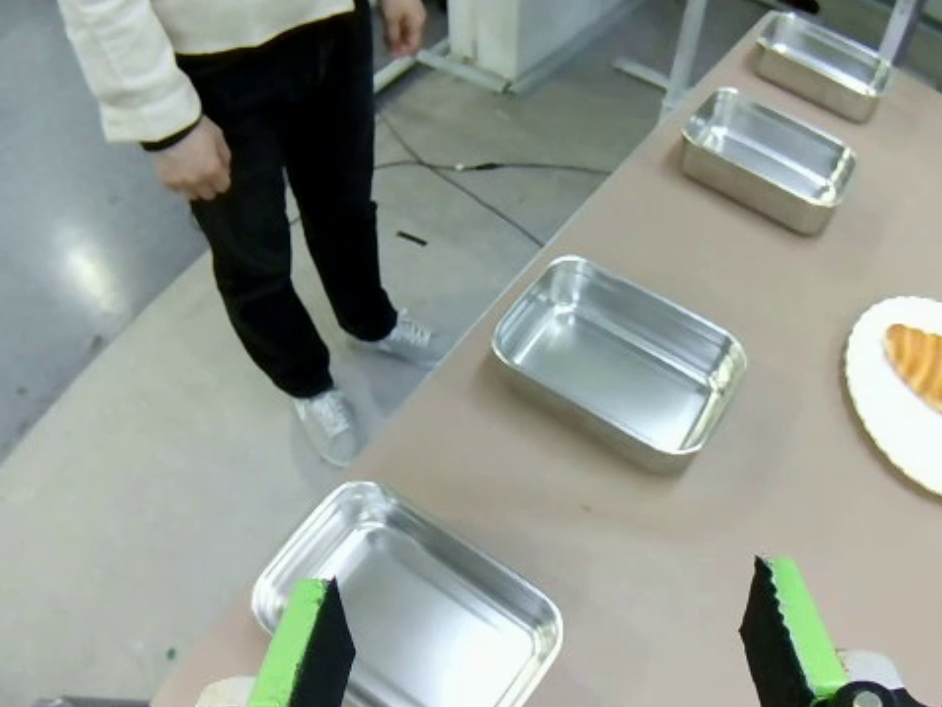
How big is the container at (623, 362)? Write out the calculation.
Real size ~ 18.7 cm
Opposite edges: (520, 300), (718, 418)
Size in pixels = sqrt((718 - 520)**2 + (418 - 300)**2) = 230 px
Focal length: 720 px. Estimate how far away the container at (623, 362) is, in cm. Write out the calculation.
Depth = focal length * real size / size in pixels = 720 * 18.7 / 230 = 58.5 cm
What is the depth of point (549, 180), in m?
2.01
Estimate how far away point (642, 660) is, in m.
0.48
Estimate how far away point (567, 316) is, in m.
0.61
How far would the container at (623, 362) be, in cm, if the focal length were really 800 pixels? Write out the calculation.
Depth = focal length * real size / size in pixels = 800 * 18.7 / 230 = 65.0 cm
